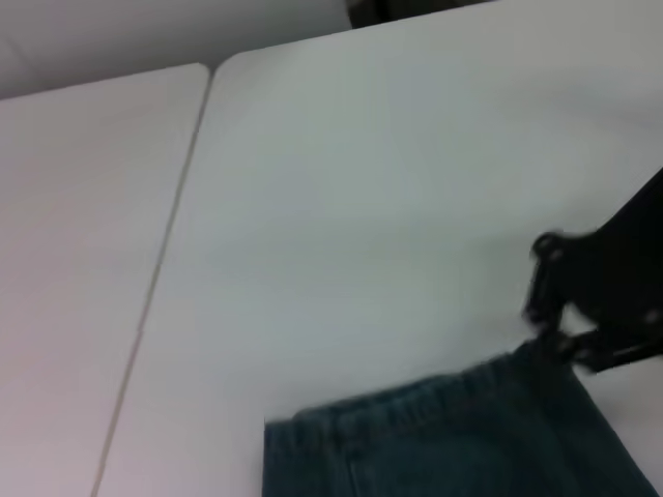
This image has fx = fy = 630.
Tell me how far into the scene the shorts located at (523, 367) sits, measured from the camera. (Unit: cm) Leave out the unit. 39.0
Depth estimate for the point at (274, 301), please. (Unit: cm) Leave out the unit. 49.3
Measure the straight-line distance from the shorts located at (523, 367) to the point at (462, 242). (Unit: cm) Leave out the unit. 11.1
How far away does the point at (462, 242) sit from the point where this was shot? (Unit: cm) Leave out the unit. 46.7
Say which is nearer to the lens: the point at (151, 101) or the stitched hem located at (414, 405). stitched hem located at (414, 405)
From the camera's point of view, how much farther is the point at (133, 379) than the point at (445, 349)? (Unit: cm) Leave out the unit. 7.1
